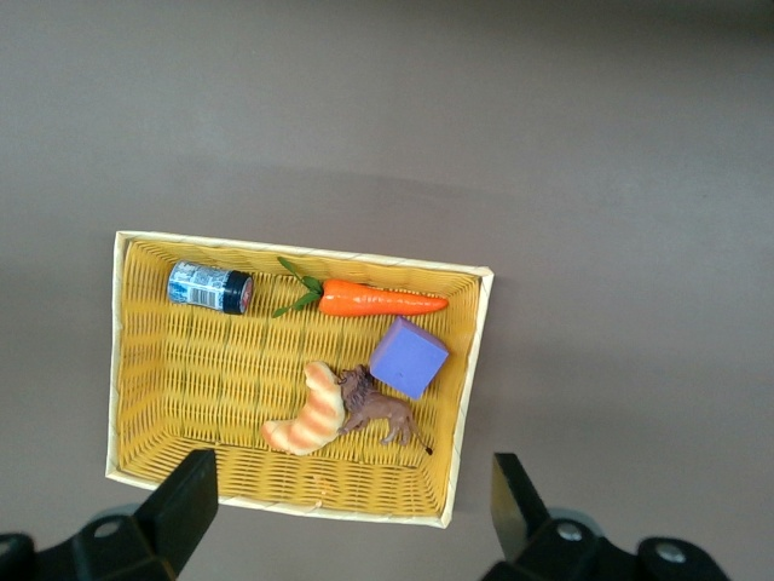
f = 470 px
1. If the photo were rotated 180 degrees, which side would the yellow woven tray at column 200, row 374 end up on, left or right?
right
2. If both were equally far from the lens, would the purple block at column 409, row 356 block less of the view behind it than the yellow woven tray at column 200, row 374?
yes
